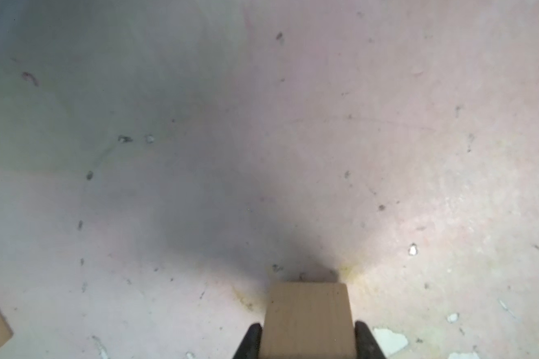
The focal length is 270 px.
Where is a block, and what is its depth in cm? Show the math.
Pixel: (306, 347)
Opposite edges: (261, 339), (355, 339)
Span in pixels = 355 - 261 = 94 px
True span: about 2.8 cm
Depth = focal length * true span / span in pixels = 270 * 2.8 / 94 = 8.0 cm
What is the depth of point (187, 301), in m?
0.114
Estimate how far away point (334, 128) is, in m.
0.084
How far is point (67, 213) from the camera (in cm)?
10.3
